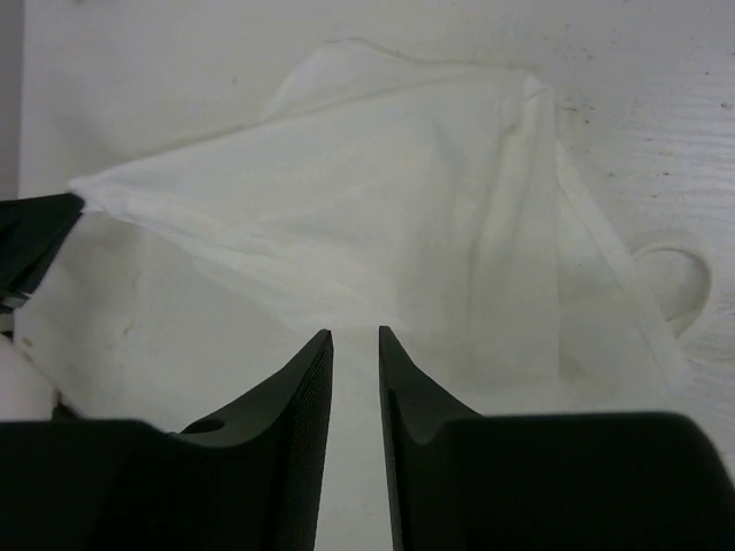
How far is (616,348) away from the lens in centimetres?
18.2

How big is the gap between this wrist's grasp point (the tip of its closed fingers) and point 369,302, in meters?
0.10

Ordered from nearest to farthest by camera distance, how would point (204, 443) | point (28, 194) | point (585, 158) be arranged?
point (204, 443)
point (585, 158)
point (28, 194)

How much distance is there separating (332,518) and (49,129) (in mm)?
493

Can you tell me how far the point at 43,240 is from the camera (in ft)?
1.02

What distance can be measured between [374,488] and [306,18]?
0.910 ft

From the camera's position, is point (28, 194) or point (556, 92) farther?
point (28, 194)

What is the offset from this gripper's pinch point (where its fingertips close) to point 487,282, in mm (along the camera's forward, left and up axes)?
(62, -60, 18)

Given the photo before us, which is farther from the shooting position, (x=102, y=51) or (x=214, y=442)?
(x=102, y=51)

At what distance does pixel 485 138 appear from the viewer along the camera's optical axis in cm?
20.8

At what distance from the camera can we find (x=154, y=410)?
1.282 feet

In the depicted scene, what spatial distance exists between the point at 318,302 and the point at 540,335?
12.9 centimetres

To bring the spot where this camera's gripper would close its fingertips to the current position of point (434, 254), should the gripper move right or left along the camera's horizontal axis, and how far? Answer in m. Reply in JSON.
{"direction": "right", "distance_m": 0.037}

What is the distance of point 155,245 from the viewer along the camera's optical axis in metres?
0.38

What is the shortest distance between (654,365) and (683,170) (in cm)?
7.5

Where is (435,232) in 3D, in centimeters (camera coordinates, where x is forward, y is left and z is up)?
(22.5, -3.3, 2.3)

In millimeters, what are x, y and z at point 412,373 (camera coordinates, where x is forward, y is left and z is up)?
(105, -10, -22)

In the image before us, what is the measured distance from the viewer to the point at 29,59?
0.50 m

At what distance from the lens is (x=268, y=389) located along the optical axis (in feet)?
0.32

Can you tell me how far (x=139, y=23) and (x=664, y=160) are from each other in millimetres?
399

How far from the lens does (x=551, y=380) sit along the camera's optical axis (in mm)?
197

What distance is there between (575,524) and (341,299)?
23.4 centimetres

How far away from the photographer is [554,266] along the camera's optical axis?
0.19 m

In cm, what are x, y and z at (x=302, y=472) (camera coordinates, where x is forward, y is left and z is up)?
(11.2, 1.7, -4.8)

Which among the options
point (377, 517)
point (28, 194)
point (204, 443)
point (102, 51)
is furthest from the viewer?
point (28, 194)

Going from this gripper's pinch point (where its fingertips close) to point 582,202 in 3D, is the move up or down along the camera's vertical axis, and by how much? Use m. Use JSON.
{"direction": "up", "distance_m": 0.051}

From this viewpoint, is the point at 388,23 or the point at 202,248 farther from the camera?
the point at 202,248
